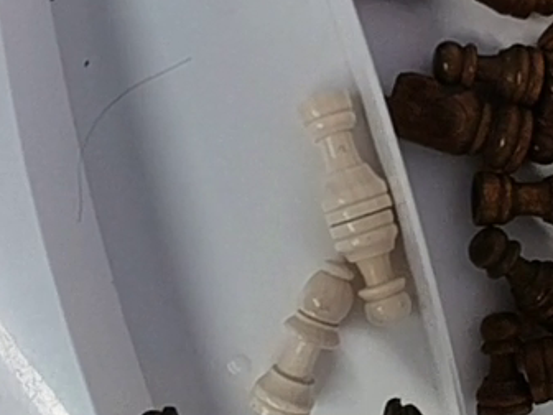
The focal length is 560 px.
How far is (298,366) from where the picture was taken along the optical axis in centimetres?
13.7

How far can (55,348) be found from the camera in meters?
0.15

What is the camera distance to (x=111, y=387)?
0.431ft

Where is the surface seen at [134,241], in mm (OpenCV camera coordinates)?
(-39, 10, 149)

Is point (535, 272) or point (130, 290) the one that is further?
point (130, 290)

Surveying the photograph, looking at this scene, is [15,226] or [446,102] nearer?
[446,102]

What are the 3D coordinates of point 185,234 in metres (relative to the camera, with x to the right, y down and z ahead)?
(-0.024, 0.007, 0.148)

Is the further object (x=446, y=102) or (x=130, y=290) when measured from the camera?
(x=130, y=290)

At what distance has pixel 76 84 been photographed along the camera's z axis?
14.9cm

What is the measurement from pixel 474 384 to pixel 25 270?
0.13 m

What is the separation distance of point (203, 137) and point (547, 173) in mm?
92

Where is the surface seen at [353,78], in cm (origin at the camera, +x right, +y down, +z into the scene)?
(2.0, -3.3, 14.2)

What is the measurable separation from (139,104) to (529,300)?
114mm

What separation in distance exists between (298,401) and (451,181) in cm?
6.8

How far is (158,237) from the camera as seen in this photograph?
14.9cm

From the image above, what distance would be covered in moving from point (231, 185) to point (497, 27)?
83mm

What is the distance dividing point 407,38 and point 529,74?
0.03m

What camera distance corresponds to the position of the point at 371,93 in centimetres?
11.7

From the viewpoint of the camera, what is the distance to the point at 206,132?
14.6 cm

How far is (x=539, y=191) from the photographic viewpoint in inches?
5.11

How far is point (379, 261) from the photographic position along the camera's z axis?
0.13 meters
